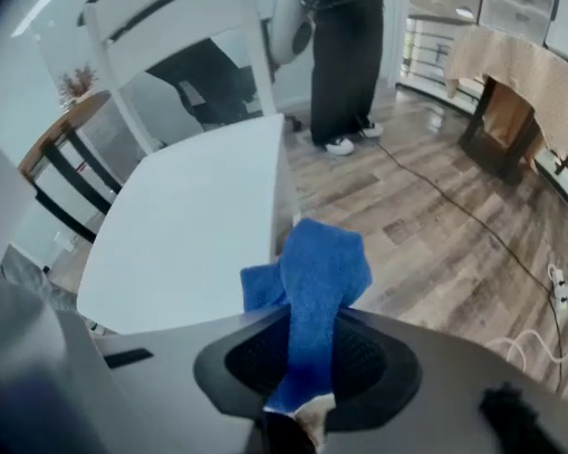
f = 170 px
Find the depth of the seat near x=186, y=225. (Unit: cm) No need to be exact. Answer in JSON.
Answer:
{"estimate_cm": 20}
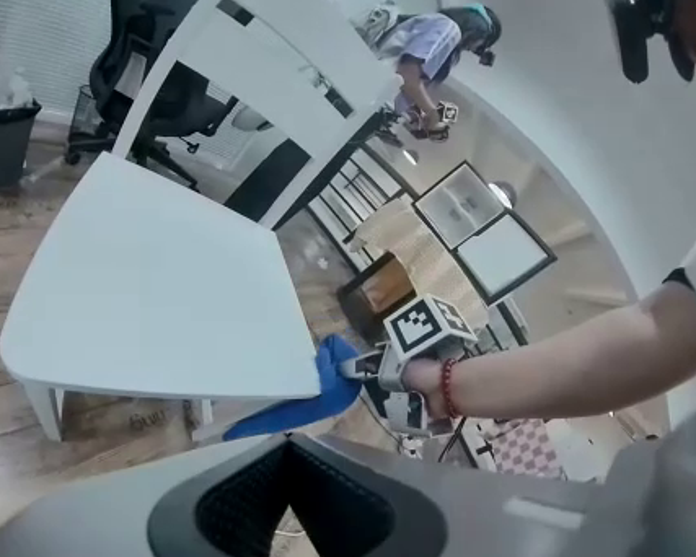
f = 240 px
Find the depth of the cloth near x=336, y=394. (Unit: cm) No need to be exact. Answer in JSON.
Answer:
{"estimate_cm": 35}
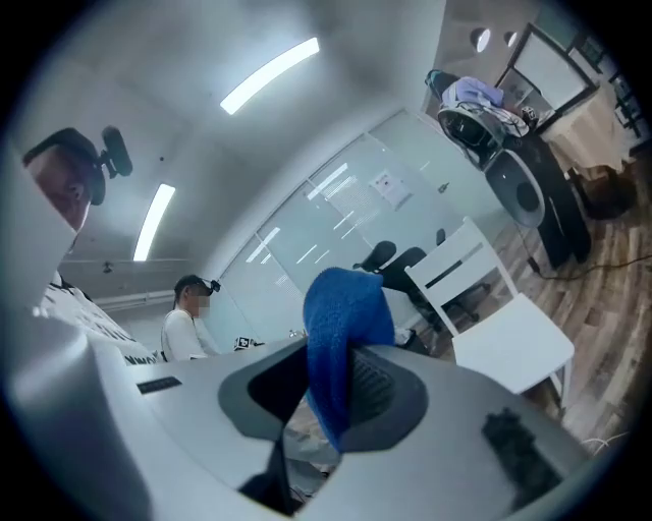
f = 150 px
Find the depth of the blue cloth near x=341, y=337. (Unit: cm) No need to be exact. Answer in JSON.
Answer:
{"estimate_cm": 9}
